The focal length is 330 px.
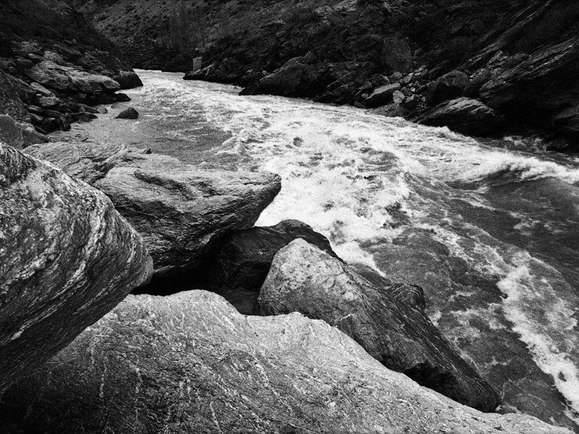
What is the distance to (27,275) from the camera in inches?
94.2

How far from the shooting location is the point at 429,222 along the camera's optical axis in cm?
1152

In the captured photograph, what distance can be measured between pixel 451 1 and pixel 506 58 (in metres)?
17.6

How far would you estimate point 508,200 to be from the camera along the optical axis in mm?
12954

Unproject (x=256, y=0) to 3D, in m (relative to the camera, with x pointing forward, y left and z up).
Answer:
(63.65, 6.38, 41.97)

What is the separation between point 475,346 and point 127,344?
23.3 ft

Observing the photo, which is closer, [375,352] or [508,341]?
[375,352]

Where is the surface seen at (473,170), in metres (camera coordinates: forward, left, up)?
(15.38, -8.78, 2.21)

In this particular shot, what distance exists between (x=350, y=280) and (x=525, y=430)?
10.9 feet

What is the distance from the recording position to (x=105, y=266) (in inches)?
122

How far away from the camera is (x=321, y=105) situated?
3035 cm

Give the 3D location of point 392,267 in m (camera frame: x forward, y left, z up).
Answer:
(9.49, -3.02, -1.47)

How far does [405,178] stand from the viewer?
48.0 ft

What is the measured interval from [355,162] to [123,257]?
46.0 feet

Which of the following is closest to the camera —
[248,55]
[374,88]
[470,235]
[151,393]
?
[151,393]

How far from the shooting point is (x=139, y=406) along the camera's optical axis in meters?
3.42

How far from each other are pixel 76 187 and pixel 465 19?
1631 inches

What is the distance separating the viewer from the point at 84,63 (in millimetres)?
32940

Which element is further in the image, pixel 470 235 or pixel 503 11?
pixel 503 11

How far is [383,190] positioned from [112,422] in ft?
39.5

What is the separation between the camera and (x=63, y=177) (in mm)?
2937

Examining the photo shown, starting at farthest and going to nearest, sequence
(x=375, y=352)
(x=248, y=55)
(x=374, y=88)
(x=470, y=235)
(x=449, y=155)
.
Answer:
(x=248, y=55) > (x=374, y=88) > (x=449, y=155) > (x=470, y=235) > (x=375, y=352)

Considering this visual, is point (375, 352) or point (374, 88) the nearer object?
point (375, 352)
